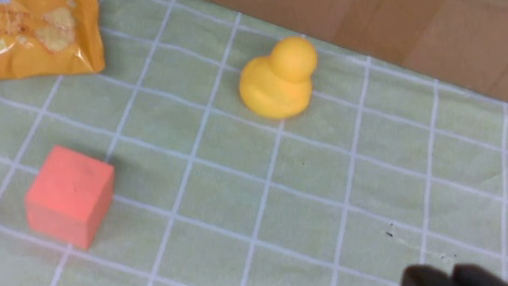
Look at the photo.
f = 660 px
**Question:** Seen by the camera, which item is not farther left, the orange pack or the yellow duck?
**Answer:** the yellow duck

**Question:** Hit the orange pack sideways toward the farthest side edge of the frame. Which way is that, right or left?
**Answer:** right

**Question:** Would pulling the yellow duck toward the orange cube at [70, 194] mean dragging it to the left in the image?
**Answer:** yes

